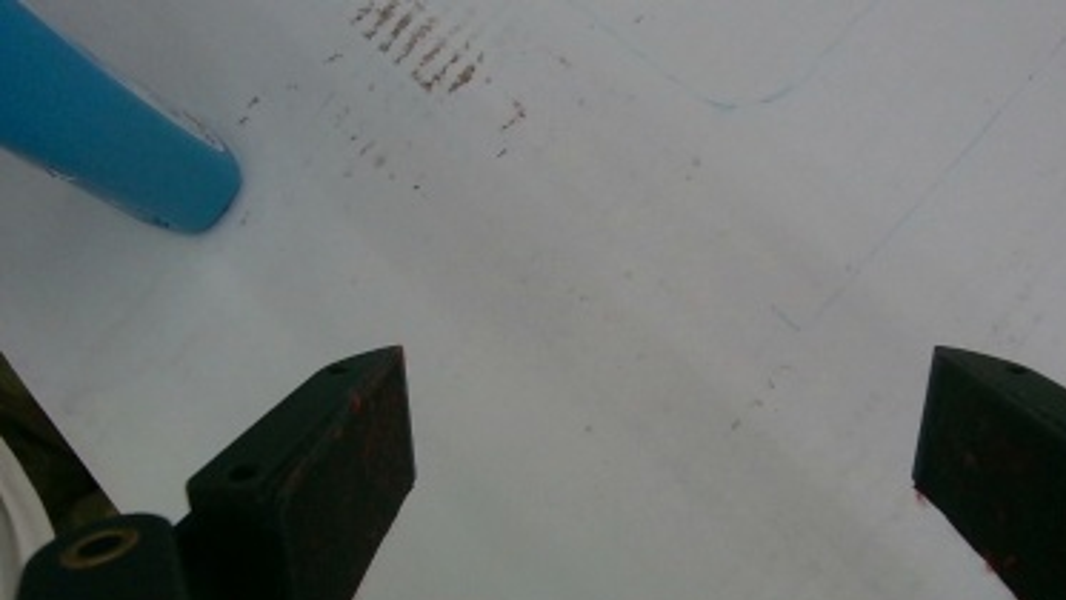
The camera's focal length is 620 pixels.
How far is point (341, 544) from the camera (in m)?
0.076
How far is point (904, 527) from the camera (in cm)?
21.1
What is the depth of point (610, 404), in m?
0.229
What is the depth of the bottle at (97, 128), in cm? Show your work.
True span ~ 3.7 cm
Edge pixels: (64, 178), (127, 86)
Apparent span = sqrt((127 - 64)**2 + (178 - 86)**2) = 112 px
Distance = focal length * true span / apparent span = 620 * 3.7 / 112 = 20.5 cm
